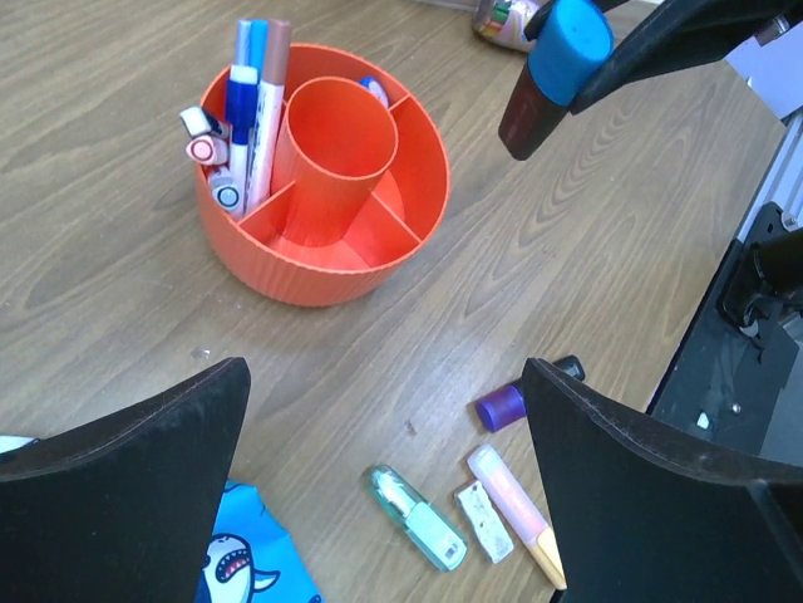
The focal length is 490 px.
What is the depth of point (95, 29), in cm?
34.9
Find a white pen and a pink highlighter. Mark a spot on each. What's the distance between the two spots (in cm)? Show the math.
White pen: at (274, 68), depth ~ 25.5 cm
Pink highlighter: at (486, 464), depth ~ 35.6 cm
Offset across the image ~ 27.0 cm
Depth offset = 35.6 - 25.5 = 10.1 cm
Total distance = sqrt(offset across the image**2 + depth offset**2) = sqrt(27.0**2 + 10.1**2) = 28.8 cm
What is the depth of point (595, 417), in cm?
9.6
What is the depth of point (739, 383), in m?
0.493
